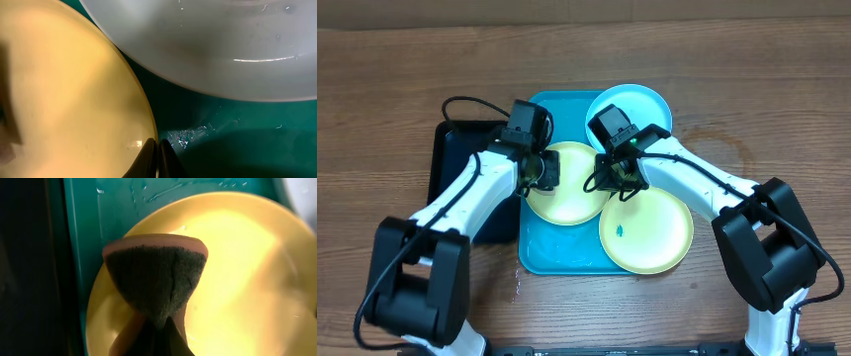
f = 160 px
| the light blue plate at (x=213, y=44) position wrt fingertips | right 30 mm, then up 57 mm, then forward 17 mm |
